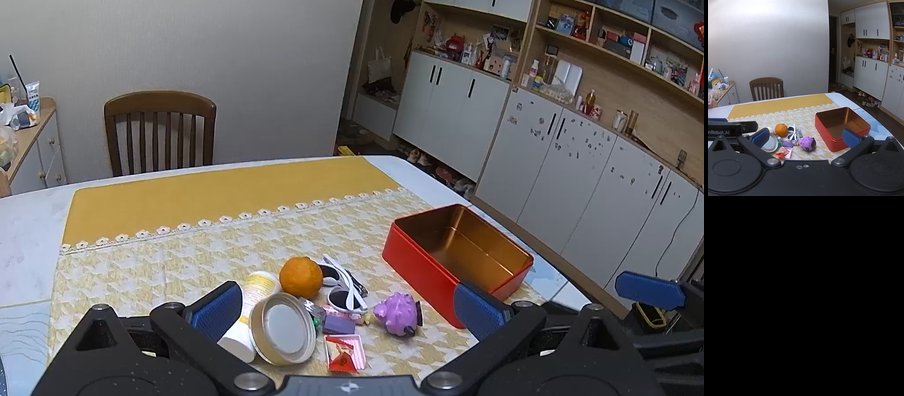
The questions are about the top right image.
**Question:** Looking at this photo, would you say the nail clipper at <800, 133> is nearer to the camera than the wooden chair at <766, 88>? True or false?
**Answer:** True

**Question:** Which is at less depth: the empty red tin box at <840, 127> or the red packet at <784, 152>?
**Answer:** The red packet

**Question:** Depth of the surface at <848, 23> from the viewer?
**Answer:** 231.8 centimetres

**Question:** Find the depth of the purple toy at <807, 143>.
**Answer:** 35.2 centimetres

